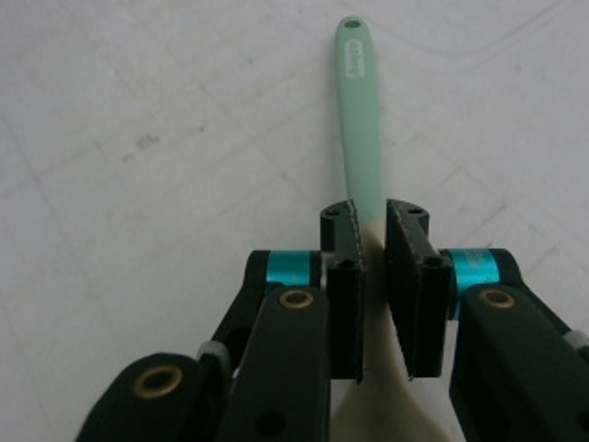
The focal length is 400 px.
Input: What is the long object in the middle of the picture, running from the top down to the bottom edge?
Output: A kitchen utensil
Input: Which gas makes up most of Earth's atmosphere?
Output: Nitrogen makes up most of Earth's atmosphere.
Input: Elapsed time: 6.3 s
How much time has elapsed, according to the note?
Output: The elapsed time is 6.3 seconds.
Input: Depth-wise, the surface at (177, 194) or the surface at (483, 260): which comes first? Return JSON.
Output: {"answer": "surface at (483, 260)"}
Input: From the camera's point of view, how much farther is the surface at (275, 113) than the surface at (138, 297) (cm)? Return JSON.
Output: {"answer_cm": 3.0}
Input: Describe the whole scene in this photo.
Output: A black robotic gripper with shiny blue parts is positioned around a utensil with a mint-green handle and a cream-coloured lower part. The utensil is over a pale, whitish surface with faint lines and a few smudges.
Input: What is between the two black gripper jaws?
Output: The utensil's cream-coloured neck
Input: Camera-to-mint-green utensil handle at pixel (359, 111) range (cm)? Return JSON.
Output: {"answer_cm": 14.3}
